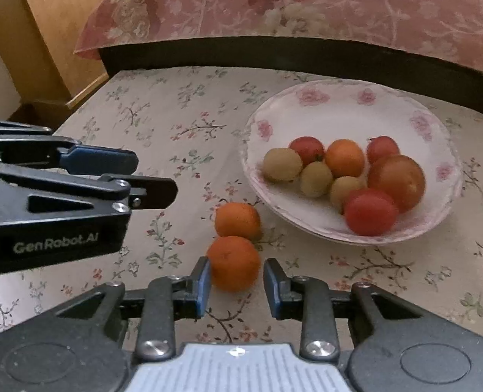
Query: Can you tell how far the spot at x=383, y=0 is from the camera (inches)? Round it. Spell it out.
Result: Nine inches.
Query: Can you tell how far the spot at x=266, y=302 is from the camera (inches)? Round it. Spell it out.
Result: Seven inches.
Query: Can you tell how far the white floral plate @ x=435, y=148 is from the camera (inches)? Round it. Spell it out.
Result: Eight inches.
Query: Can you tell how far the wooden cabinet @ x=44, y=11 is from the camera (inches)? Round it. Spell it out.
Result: Twenty inches.
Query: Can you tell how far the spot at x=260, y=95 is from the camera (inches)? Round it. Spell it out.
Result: Twelve inches.
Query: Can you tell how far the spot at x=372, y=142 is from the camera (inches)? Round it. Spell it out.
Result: Eight inches.
